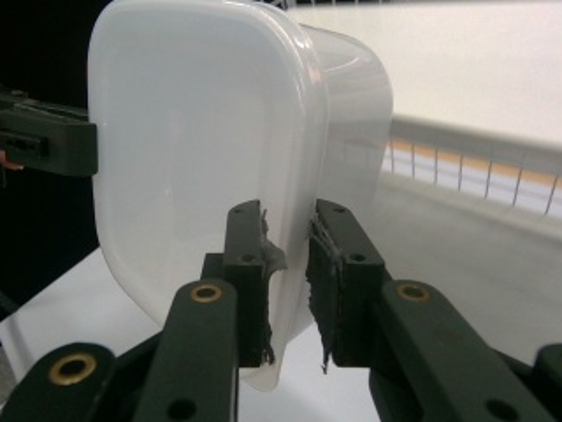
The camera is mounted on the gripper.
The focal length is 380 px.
the container at x=216, y=167 camera range (m) = 0.131
point x=6, y=345 camera range (m) = 0.431
point x=164, y=183 camera range (m) = 0.159
